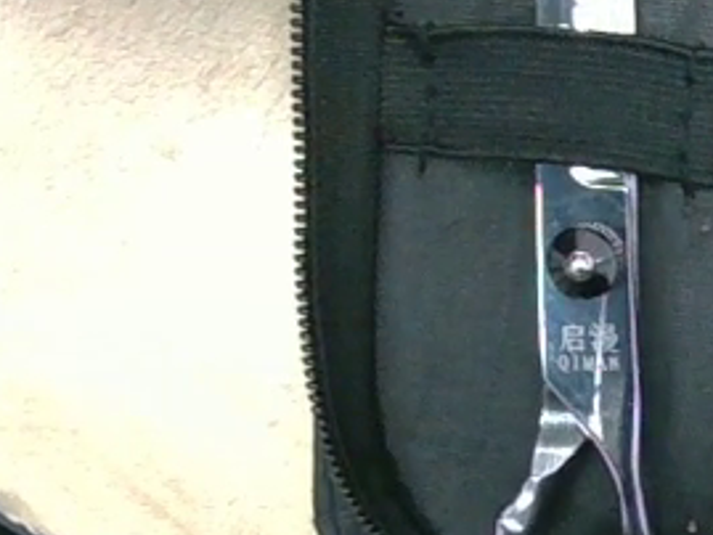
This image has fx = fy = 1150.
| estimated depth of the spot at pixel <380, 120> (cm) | 14.7 |
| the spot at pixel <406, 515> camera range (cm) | 15.6 |
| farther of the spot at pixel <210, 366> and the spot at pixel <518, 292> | spot at pixel <210, 366> |
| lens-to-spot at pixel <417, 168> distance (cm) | 14.7 |
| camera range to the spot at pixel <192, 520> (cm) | 17.5 |
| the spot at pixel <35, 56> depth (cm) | 17.1 |
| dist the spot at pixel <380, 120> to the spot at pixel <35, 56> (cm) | 5.1 |
